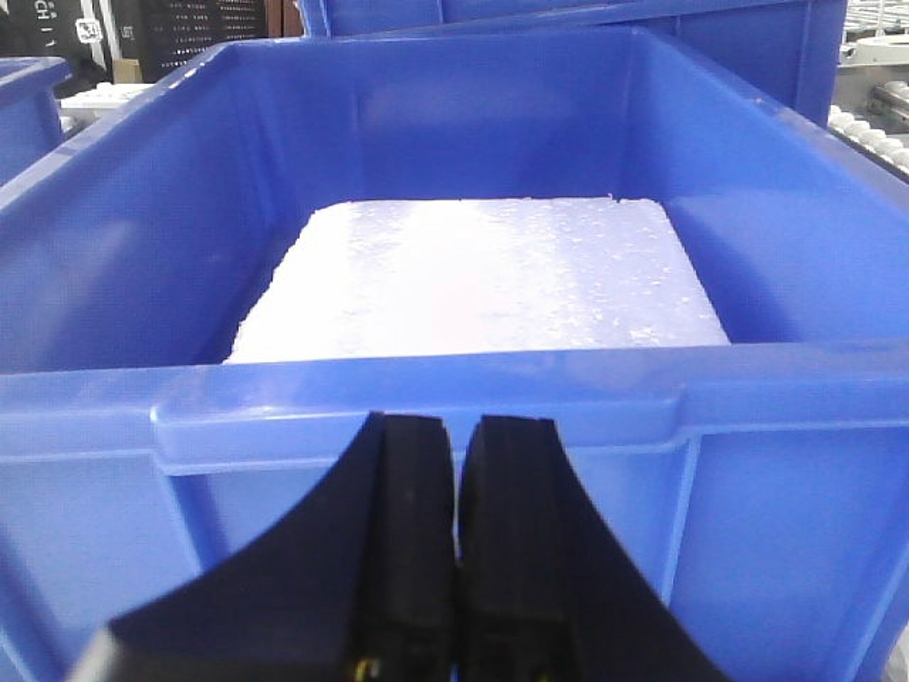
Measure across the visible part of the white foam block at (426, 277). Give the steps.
Real size ~ 23.8 cm
Opposite edges: (271, 283), (692, 267)
Size in the image = sqrt((692 - 271)**2 + (283 - 267)**2) = 421 px
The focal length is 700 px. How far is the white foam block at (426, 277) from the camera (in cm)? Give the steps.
Distance = focal length * real size / size in the image = 700 * 23.8 / 421 = 39.6 cm
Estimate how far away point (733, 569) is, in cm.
21.4
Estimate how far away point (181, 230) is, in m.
0.426
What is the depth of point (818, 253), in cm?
28.4
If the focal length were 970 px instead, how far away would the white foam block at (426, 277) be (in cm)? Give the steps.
Distance = focal length * real size / size in the image = 970 * 23.8 / 421 = 54.8 cm
